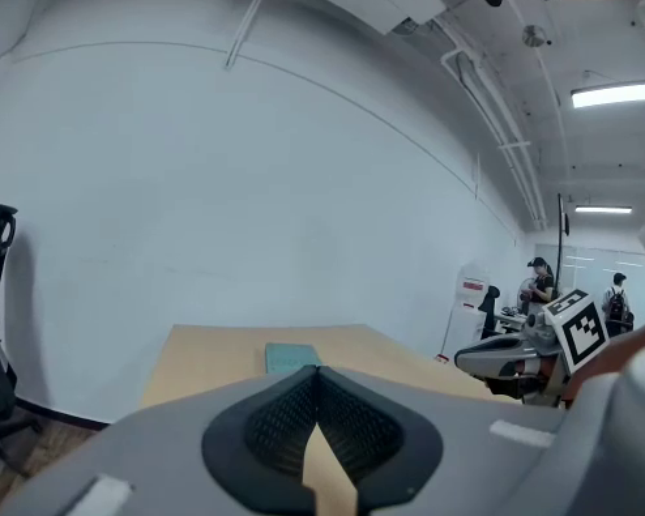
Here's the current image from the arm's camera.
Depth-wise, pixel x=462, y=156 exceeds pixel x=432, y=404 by 172 cm.
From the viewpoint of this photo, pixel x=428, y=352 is 162 cm away.
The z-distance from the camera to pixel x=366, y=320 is 118 cm.
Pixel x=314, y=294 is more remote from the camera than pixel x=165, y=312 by 33 cm.
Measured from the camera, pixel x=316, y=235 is 99 cm away.
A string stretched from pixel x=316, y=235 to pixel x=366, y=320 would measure 62 cm.
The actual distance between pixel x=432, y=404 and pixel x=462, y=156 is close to 253 cm.
